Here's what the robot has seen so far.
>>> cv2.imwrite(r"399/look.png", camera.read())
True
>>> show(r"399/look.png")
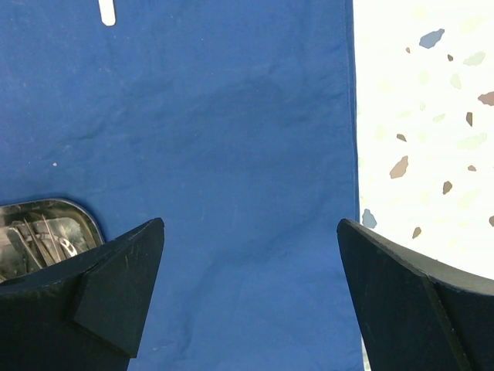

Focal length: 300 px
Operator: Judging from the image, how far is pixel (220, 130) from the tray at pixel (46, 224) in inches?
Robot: about 7.0 inches
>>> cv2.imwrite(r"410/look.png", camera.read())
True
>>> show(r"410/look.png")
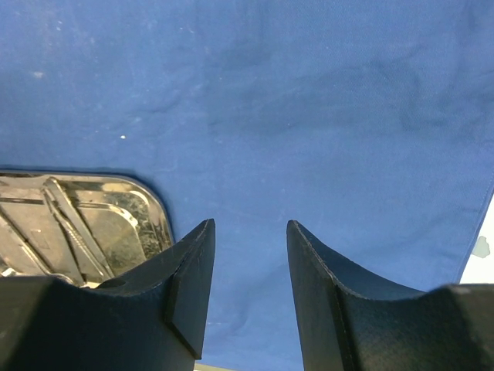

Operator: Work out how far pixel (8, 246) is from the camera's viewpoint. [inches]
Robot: about 12.6 inches
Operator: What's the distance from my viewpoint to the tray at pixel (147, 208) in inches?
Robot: about 9.9 inches
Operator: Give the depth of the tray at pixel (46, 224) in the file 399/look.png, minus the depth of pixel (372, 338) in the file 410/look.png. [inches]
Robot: 8.5 inches
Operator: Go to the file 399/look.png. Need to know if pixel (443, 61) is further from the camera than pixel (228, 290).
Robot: no
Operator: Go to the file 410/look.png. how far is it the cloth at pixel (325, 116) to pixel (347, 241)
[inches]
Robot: about 3.9 inches
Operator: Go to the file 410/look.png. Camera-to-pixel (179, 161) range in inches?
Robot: about 8.8 inches
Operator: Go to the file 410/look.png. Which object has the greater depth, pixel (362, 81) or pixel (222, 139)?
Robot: pixel (222, 139)
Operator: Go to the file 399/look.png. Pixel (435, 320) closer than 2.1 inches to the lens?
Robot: no
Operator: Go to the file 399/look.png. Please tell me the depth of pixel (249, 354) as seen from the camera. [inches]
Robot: about 12.6 inches
